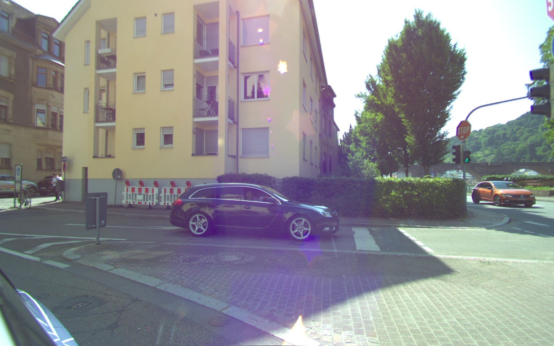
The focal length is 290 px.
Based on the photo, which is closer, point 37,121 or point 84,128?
point 84,128

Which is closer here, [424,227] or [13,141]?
[424,227]

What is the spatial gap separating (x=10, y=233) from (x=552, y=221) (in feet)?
57.8

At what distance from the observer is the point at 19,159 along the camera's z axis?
23283mm

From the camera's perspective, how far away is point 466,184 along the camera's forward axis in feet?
38.8

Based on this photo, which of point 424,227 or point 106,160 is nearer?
point 424,227

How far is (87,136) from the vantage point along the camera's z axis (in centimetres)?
1513

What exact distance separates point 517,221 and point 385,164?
50.3 ft

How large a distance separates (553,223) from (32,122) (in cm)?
3377

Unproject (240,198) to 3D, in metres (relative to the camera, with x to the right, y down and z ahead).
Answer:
(-0.87, 0.70, 7.78)

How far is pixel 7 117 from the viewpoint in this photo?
22573 mm

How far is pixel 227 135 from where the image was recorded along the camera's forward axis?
551 inches

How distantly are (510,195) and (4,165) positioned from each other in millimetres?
37349

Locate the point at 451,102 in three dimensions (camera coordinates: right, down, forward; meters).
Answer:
(9.52, -3.61, 15.30)

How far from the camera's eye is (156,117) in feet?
46.6

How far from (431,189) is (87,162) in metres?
16.5

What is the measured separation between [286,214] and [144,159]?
9.89m

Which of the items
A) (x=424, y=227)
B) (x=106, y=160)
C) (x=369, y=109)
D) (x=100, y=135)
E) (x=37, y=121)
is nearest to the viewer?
(x=424, y=227)

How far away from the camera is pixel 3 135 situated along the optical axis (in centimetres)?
2214

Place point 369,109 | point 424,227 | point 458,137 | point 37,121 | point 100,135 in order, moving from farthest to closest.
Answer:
point 37,121 > point 369,109 > point 100,135 > point 458,137 > point 424,227

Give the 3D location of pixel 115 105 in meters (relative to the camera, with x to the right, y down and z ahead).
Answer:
(-9.07, -3.71, 16.57)

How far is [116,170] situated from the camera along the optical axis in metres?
14.4

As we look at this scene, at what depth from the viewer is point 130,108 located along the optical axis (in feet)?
47.9
